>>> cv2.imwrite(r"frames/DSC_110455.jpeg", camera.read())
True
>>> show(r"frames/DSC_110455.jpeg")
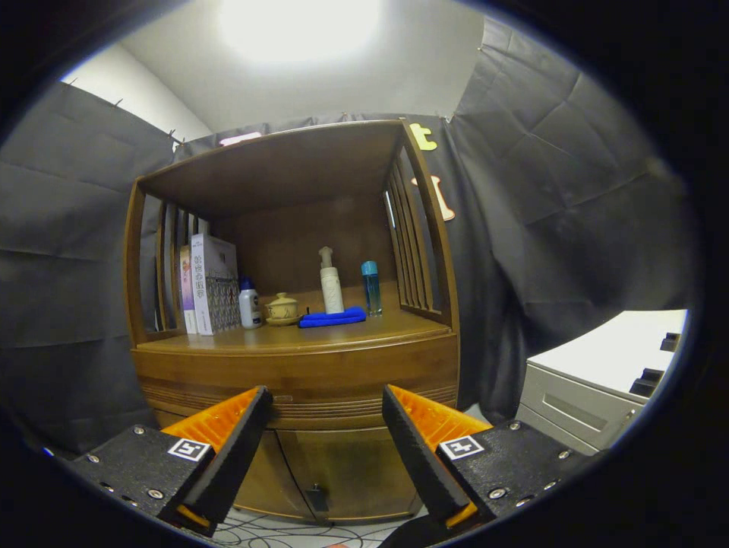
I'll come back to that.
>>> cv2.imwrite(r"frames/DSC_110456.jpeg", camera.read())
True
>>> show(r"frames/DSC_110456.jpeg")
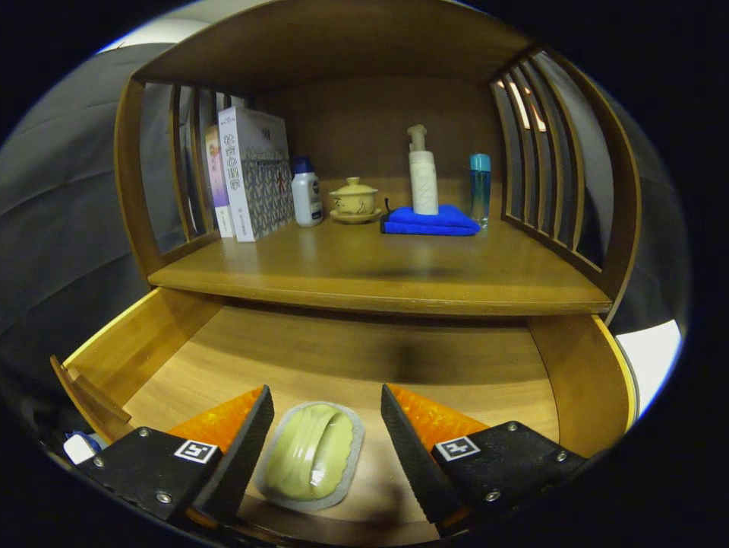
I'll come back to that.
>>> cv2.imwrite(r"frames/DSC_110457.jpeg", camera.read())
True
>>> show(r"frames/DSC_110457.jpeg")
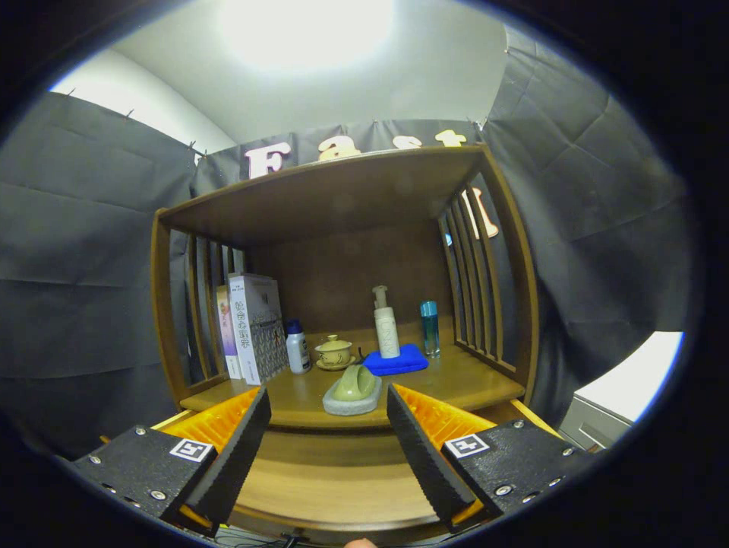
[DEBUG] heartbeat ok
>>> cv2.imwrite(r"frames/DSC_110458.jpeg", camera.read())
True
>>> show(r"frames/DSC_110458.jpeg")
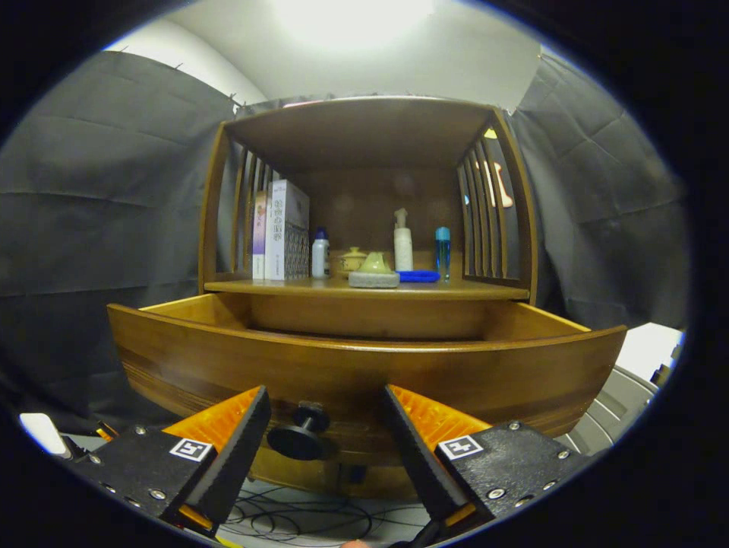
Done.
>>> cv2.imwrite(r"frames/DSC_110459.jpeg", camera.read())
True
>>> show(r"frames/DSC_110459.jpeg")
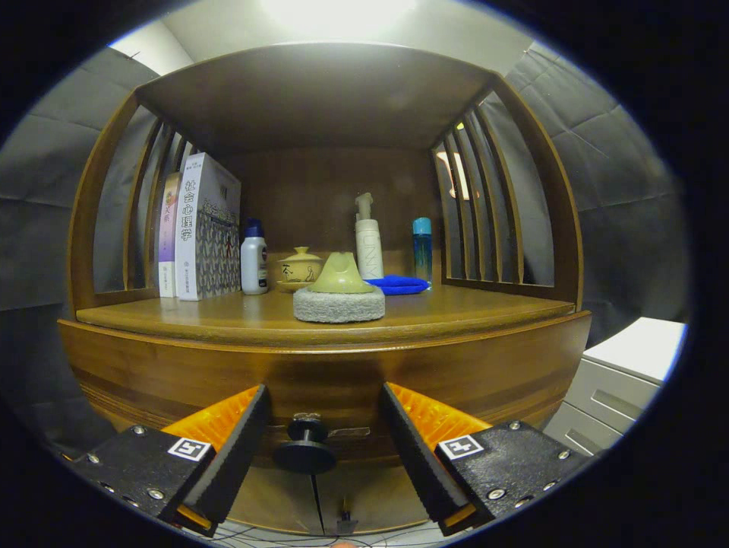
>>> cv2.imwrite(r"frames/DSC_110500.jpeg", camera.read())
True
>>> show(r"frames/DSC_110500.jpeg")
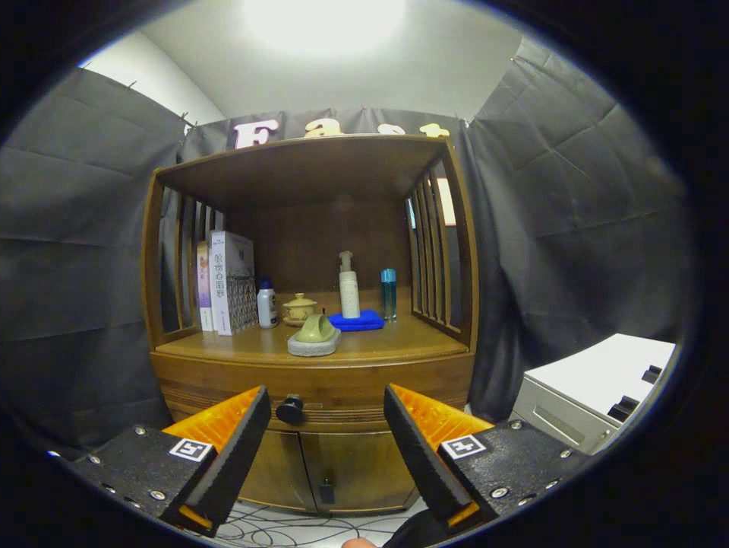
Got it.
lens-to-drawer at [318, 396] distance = 32 cm
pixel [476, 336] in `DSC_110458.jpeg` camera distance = 43 cm
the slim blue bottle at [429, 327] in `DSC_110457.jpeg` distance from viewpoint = 53 cm
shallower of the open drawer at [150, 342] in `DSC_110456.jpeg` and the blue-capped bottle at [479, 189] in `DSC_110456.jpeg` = The open drawer
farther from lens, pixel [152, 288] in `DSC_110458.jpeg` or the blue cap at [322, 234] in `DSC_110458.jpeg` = Pixel [152, 288] in `DSC_110458.jpeg`
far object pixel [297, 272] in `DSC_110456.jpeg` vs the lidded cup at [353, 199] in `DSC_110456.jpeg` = The lidded cup at [353, 199] in `DSC_110456.jpeg`
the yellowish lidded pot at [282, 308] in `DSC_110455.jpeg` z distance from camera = 54 cm
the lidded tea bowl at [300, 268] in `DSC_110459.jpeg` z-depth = 38 cm
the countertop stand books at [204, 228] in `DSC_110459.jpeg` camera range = 30 cm
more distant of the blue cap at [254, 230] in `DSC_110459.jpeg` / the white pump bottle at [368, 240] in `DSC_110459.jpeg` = The white pump bottle
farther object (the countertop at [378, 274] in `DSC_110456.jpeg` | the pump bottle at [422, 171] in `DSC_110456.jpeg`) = The pump bottle
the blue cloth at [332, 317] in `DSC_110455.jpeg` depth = 52 cm
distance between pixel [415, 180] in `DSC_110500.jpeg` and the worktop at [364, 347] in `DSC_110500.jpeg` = 45 cm
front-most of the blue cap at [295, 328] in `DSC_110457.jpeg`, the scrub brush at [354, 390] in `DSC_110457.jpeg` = The scrub brush
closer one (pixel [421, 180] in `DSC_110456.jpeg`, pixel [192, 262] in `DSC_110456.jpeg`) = Pixel [192, 262] in `DSC_110456.jpeg`
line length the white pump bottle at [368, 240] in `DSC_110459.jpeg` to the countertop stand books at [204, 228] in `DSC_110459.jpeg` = 27 cm
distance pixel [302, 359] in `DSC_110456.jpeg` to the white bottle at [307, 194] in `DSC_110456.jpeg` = 29 cm
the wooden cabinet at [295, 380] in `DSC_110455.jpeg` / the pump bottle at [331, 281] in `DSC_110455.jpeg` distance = 36 cm
